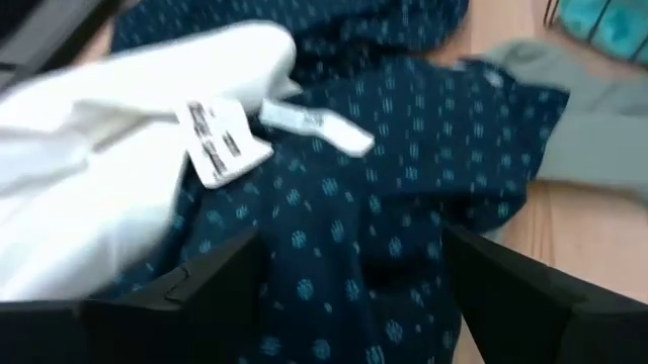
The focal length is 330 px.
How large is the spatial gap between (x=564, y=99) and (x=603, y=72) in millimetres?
60

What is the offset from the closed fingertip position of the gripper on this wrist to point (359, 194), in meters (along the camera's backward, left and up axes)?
(-0.006, -0.002, 0.016)

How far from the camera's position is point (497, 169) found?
5.65 inches

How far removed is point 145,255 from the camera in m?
0.138

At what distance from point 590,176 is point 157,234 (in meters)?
0.209

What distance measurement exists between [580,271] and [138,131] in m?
0.229

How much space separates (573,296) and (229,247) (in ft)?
0.255

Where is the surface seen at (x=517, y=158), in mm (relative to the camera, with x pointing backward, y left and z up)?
(-153, -90, 13)

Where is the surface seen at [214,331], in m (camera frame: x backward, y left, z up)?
(-0.071, 0.025, -0.032)

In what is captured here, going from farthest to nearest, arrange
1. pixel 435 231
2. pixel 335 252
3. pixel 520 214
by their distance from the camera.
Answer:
pixel 520 214
pixel 435 231
pixel 335 252

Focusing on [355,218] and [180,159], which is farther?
[180,159]

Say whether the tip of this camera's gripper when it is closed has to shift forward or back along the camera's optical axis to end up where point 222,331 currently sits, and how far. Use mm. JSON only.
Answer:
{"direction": "back", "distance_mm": 34}

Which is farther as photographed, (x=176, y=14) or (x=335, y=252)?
(x=176, y=14)

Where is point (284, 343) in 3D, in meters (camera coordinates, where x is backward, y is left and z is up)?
(-0.092, 0.012, -0.045)

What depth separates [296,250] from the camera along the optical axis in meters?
0.098

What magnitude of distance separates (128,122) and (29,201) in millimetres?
55

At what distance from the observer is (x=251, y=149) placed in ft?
0.513

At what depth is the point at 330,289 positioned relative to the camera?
9.2cm

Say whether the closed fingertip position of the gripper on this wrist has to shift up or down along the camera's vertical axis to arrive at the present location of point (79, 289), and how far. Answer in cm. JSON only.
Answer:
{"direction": "down", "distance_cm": 2.4}

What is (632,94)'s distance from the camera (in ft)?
0.622

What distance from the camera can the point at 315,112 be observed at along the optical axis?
0.558 ft

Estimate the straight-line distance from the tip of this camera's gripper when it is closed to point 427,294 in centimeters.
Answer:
3.0

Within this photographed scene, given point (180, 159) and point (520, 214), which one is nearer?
point (180, 159)

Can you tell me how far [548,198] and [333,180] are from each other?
136mm

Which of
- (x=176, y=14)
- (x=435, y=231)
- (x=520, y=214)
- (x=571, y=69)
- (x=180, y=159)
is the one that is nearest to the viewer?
(x=435, y=231)

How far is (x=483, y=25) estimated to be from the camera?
0.253 m

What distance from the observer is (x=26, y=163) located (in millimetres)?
155
